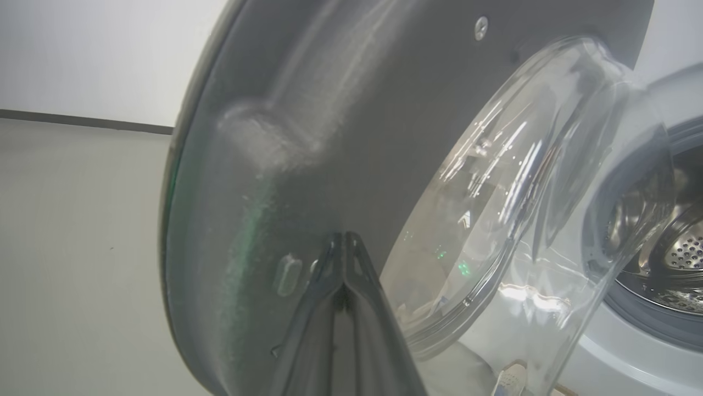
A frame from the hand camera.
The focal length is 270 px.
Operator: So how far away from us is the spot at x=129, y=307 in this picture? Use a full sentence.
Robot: The spot at x=129, y=307 sits 50.3 cm from the camera.
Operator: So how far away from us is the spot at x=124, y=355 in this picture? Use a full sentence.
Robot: The spot at x=124, y=355 sits 46.1 cm from the camera.
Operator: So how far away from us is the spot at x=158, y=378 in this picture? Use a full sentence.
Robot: The spot at x=158, y=378 sits 44.6 cm from the camera.
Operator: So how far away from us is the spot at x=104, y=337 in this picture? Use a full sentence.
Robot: The spot at x=104, y=337 sits 46.8 cm from the camera.
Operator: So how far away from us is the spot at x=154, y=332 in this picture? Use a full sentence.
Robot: The spot at x=154, y=332 sits 49.8 cm from the camera.
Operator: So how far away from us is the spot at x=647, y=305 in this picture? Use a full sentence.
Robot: The spot at x=647, y=305 sits 36.7 cm from the camera.
